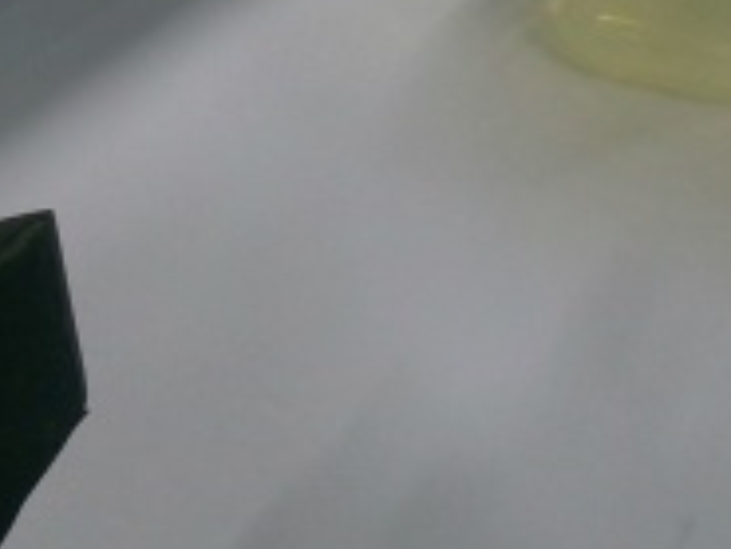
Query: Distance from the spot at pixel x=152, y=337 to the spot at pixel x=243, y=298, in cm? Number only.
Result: 2
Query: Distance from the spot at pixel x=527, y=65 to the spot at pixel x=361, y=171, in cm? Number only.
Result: 5
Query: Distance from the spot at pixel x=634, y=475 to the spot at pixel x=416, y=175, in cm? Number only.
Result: 7
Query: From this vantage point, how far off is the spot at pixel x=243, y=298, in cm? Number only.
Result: 16
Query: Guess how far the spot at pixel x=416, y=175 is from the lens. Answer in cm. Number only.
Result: 18
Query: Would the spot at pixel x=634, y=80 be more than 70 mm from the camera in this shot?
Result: yep
